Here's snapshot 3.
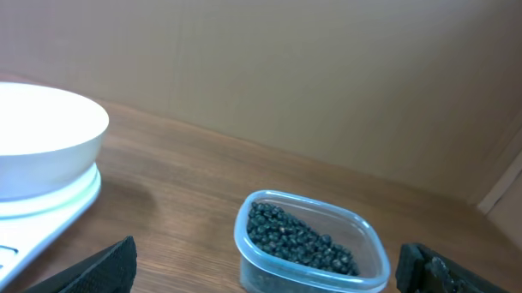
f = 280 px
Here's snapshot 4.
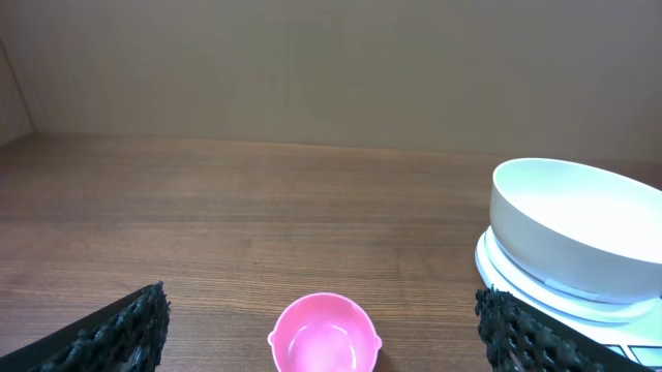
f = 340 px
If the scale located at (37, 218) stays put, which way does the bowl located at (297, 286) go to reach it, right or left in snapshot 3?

left

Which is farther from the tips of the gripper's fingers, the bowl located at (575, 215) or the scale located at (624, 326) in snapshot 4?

bowl

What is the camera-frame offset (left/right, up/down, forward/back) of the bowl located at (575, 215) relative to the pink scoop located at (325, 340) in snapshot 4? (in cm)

right: 27.1, then up: 8.9, then forward: 10.0

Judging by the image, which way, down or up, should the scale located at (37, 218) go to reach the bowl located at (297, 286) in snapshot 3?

down

